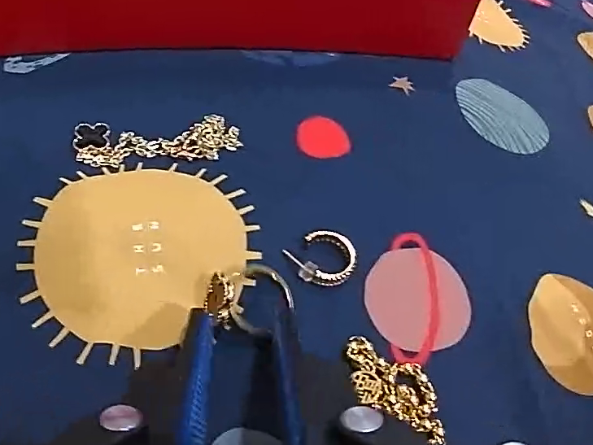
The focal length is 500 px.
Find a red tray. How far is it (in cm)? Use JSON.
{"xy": [192, 10], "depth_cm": 18.4}
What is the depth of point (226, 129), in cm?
17.5
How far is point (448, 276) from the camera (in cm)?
14.6
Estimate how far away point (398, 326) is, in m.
0.135
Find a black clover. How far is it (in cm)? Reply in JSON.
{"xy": [151, 142], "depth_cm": 16.7}
